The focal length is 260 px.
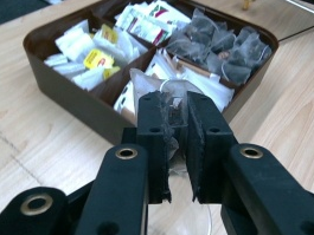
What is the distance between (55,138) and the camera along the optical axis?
0.947 ft

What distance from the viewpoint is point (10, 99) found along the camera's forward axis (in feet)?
1.062

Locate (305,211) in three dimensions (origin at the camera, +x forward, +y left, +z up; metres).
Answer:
(0.055, -0.032, -0.020)

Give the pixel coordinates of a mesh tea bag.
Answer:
(173, 104)

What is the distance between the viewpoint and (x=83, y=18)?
1.221ft

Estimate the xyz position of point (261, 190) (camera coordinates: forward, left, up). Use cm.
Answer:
(6.1, -2.5, -1.8)

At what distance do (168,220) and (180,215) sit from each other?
0.040 feet

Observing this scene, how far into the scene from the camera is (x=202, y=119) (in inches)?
3.59

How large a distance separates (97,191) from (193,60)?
0.909 feet

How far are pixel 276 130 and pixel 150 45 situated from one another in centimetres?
19.4

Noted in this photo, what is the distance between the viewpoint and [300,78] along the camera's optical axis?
39.4 cm

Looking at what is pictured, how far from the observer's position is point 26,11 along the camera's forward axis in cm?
175.4

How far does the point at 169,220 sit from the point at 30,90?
0.799 ft

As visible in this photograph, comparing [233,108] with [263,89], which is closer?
[233,108]

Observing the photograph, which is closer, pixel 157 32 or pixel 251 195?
pixel 251 195

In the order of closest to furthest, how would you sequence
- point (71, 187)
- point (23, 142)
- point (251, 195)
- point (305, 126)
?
1. point (251, 195)
2. point (71, 187)
3. point (23, 142)
4. point (305, 126)

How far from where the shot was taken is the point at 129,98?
0.287 meters

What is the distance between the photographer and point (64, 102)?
0.999 ft
